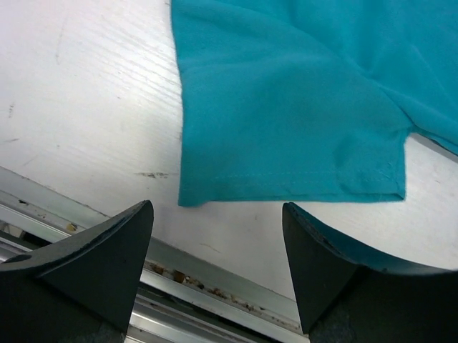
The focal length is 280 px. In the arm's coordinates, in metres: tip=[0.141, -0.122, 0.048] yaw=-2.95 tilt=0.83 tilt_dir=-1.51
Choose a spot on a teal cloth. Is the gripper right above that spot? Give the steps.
Teal cloth: at (308, 93)
Spot straight below the gripper: (213, 197)
Offset right in the picture: about 0.058 m
Offset up in the picture: about 0.067 m
Picture right, in the arm's axes = (cos(yaw), sin(yaw)) = (cos(-2.95), sin(-2.95)) = (-0.982, -0.190)
Picture up, in the arm's axes = (-sin(yaw), cos(yaw)) = (0.190, -0.982)
Move = offset right * picture right + offset up * picture up = 0.058 * (-0.982, -0.190) + 0.067 * (0.190, -0.982) = (-0.044, -0.077) m
New position = tip + move = (0.141, -0.122) + (-0.044, -0.077) = (0.097, -0.199) m
Distance to move = sqrt((-0.044)^2 + (-0.077)^2) = 0.089 m
Lined up (within 0.02 m)? 0.089 >= 0.02, so no
